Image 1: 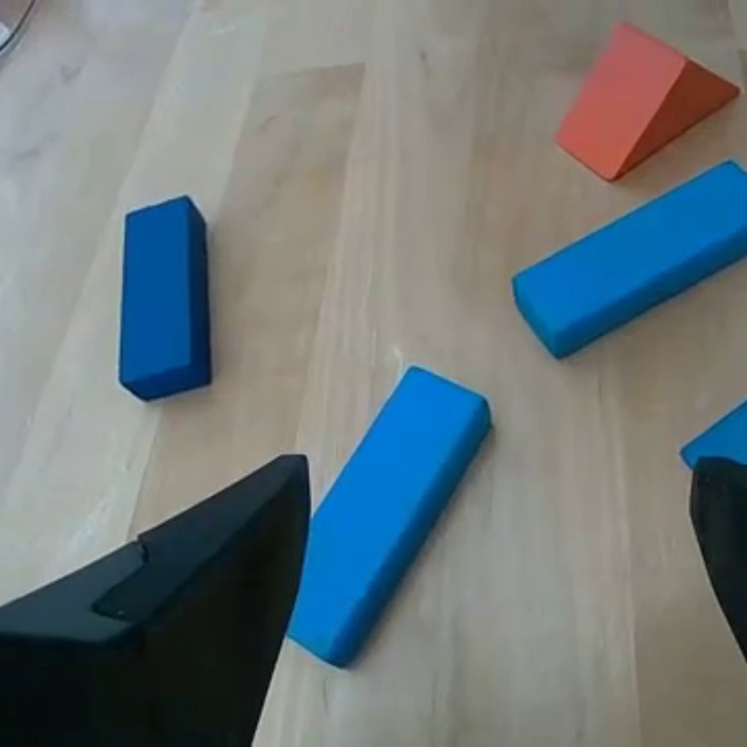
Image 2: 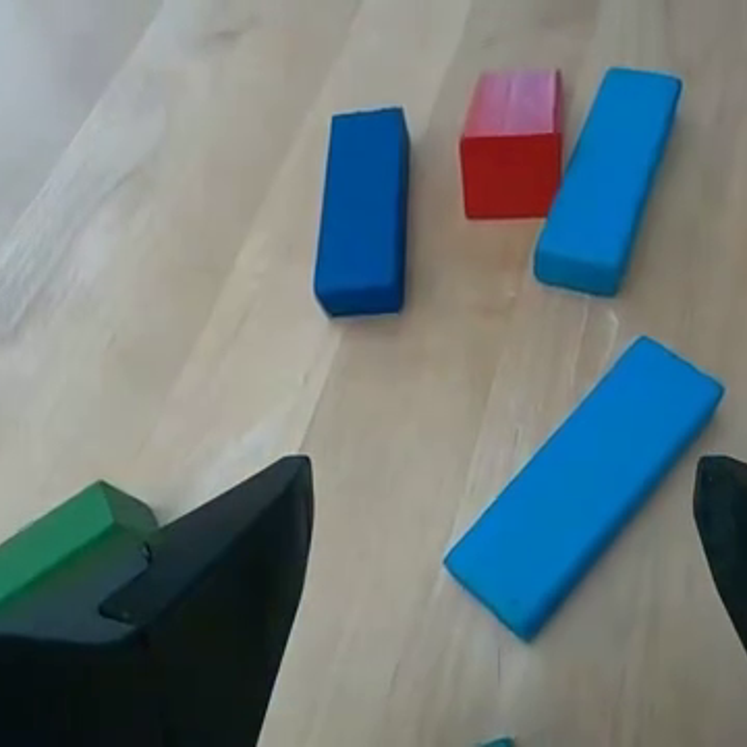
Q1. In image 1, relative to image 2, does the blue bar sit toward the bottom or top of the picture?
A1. Bottom

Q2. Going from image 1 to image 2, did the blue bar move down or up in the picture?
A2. Up

